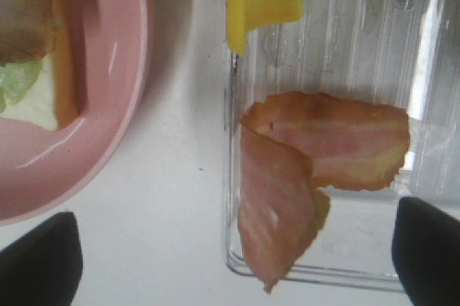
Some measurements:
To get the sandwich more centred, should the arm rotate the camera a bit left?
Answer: yes
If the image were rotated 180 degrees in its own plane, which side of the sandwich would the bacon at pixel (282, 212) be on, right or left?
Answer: left
